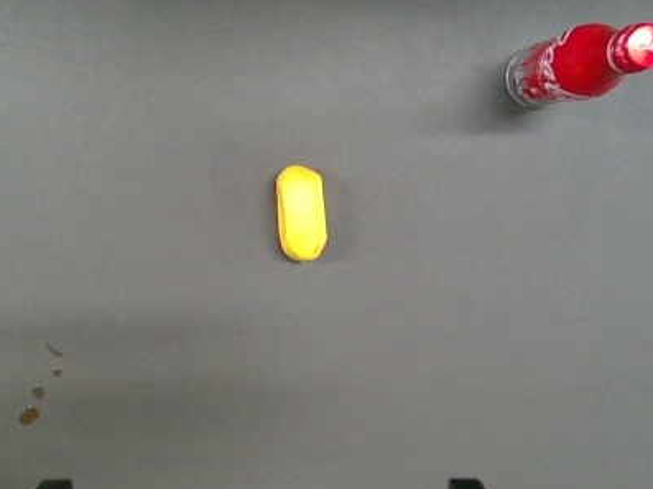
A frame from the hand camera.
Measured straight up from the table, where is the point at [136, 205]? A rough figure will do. Around 0 cm
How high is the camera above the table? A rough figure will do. Around 57 cm
